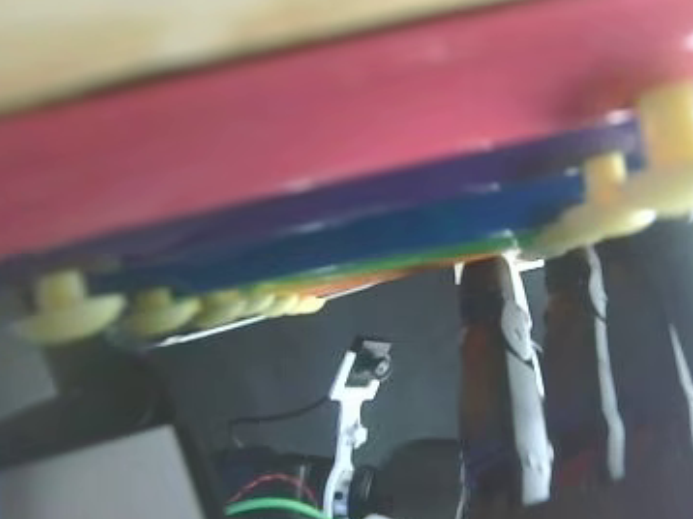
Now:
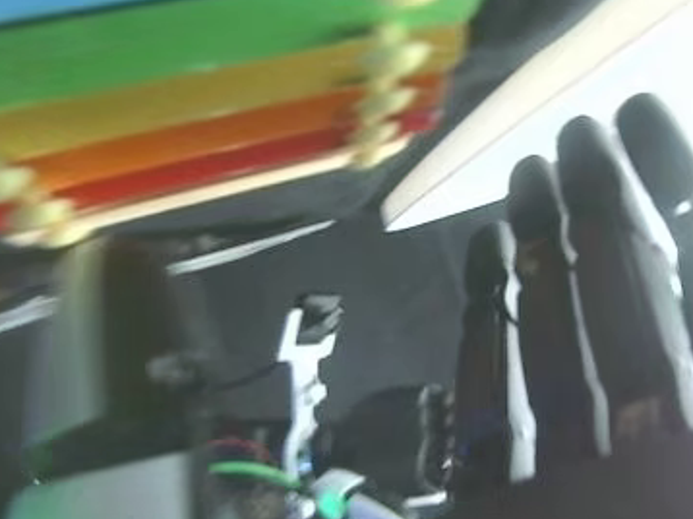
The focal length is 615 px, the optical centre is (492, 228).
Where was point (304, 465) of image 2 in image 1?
[340, 507]
